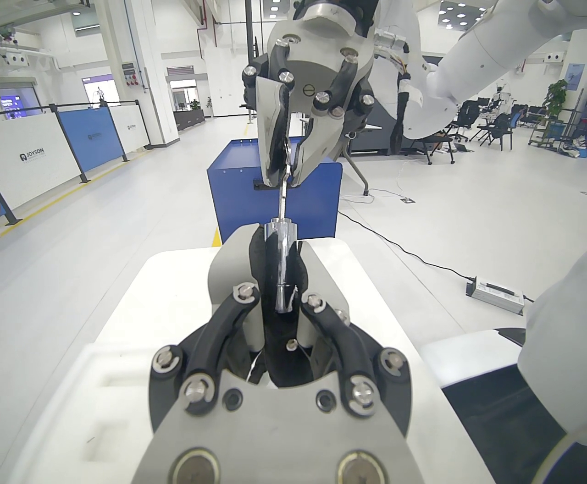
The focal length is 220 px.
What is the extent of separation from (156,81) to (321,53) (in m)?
6.633

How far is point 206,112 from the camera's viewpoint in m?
6.466

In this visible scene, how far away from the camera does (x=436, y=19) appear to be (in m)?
4.625

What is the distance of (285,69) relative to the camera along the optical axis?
0.129 m

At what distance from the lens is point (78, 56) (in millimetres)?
4214

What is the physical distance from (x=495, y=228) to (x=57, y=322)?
3387mm

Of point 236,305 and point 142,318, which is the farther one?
point 142,318

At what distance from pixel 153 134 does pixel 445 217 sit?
20.641 ft

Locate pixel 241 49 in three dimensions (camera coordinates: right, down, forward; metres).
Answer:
(-1.058, -5.365, 5.715)

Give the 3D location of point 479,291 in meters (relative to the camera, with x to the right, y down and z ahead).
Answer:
(1.155, 0.263, 1.221)

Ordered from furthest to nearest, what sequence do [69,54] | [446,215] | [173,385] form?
[69,54], [446,215], [173,385]

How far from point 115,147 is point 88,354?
208.86 inches

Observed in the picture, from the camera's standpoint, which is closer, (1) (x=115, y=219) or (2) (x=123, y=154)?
(1) (x=115, y=219)

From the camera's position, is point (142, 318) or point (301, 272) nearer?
point (301, 272)

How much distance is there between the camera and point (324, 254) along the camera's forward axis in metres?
0.628

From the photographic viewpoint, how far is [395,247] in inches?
67.65

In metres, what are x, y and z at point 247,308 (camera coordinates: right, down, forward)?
(-0.013, 0.024, 0.085)

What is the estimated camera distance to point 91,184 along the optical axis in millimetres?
3364

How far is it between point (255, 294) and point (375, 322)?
41.6 centimetres

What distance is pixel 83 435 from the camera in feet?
0.836

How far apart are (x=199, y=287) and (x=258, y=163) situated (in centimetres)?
41.1

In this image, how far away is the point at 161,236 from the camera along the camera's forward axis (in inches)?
76.04

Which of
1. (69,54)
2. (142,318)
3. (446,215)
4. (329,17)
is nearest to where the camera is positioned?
(329,17)
